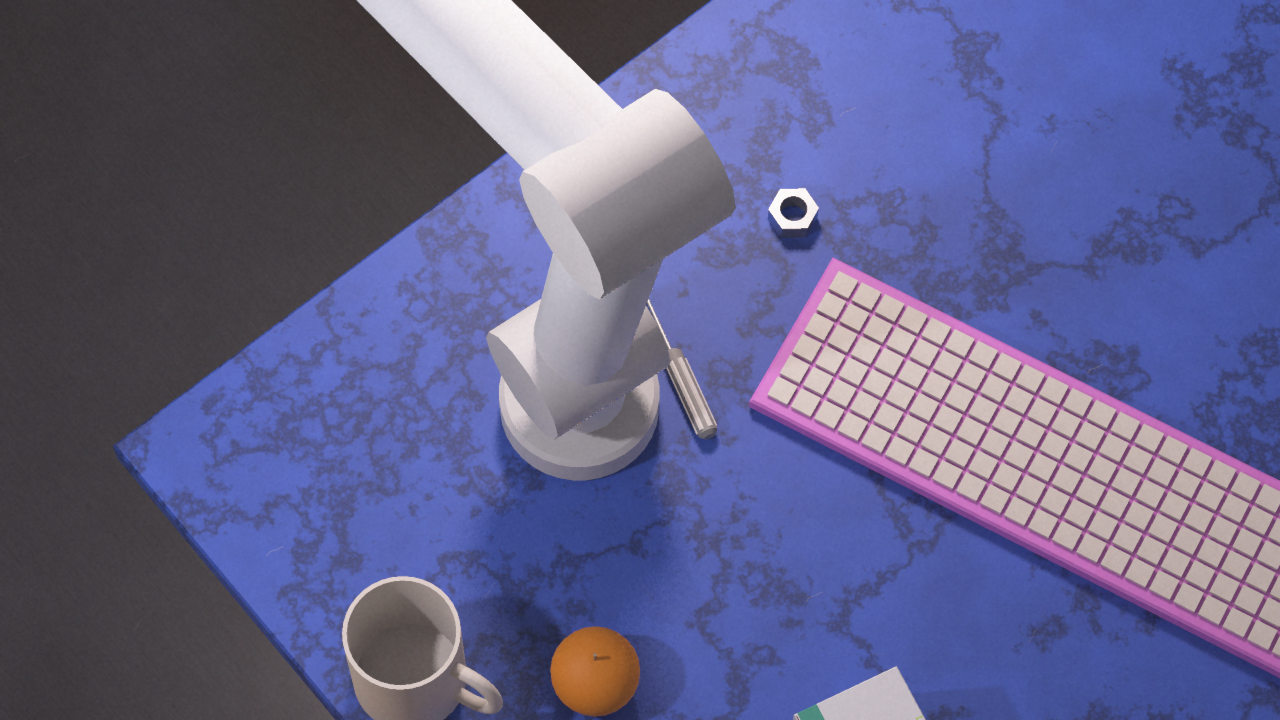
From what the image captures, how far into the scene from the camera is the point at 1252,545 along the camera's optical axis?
2.368 meters

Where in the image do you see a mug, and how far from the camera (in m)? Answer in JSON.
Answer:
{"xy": [410, 653], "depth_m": 2.346}

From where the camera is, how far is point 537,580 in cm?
237.2

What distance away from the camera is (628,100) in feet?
8.256

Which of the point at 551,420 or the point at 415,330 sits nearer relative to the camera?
the point at 551,420

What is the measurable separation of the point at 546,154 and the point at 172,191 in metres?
1.436

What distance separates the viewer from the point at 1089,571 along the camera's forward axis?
236.3 cm

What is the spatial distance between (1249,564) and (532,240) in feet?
1.872

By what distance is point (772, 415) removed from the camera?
94.96 inches

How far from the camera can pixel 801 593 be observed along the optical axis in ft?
7.774

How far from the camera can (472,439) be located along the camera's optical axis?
2.412m

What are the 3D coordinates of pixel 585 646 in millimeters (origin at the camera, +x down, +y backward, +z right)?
(196, -2295, -37)

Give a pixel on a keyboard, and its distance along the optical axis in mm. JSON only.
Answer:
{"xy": [1035, 458], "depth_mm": 2391}

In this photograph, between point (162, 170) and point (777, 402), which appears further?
point (162, 170)

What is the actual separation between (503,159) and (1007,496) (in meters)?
0.454

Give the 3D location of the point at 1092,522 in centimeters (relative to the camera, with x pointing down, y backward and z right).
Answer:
(11.5, -237.3, 32.1)

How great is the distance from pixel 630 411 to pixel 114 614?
3.129 ft

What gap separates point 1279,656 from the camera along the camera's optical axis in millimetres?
2339
